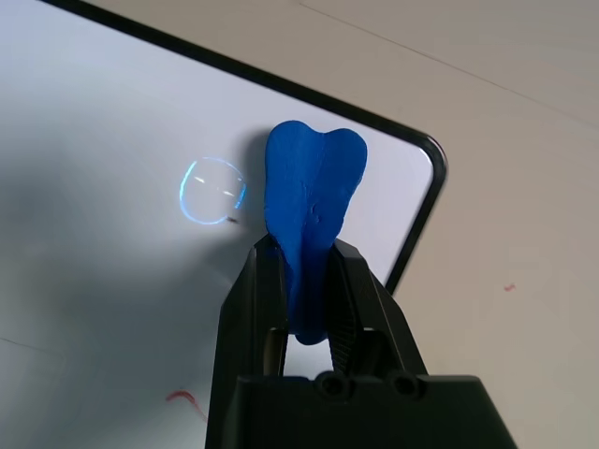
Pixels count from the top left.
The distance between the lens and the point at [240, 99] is 15 centimeters.
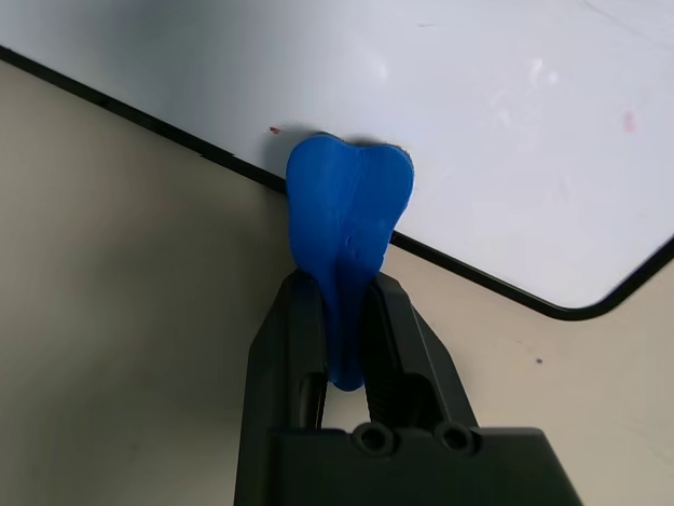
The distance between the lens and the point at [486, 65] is 11 centimeters.
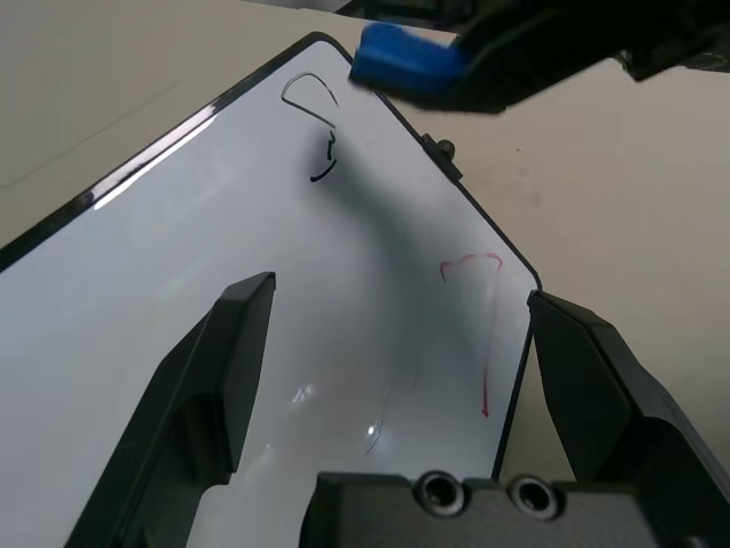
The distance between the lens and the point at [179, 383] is 8 centimeters.
